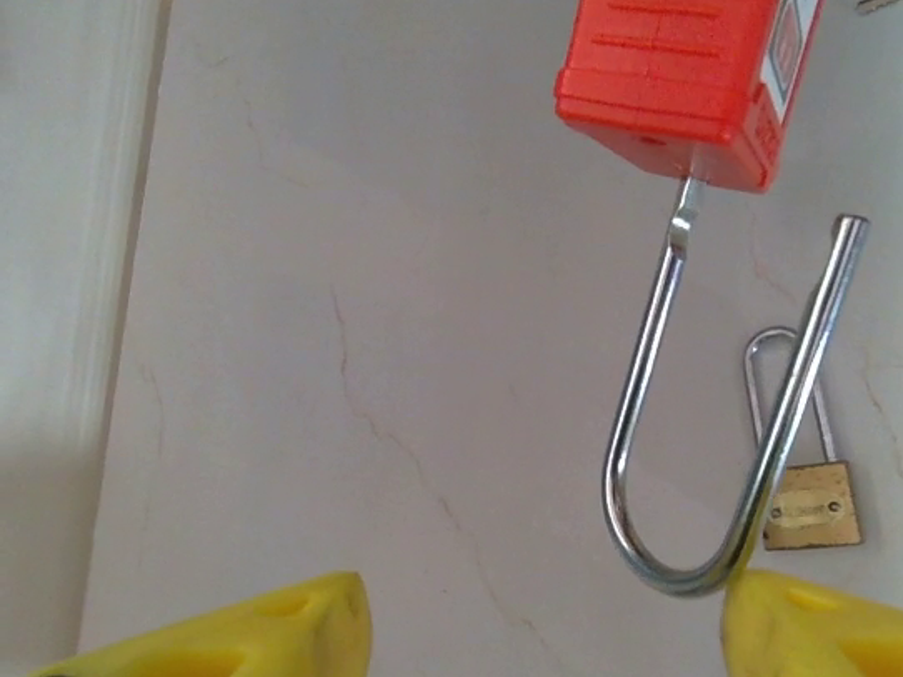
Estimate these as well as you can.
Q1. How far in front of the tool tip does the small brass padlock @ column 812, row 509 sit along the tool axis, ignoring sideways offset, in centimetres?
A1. 9.5 cm forward.

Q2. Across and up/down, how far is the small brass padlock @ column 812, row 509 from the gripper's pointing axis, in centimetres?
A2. 8.4 cm right / 5.7 cm down.

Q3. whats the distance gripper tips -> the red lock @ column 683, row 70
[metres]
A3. approx 0.071 m

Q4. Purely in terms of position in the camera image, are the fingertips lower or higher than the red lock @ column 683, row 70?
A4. Lower.

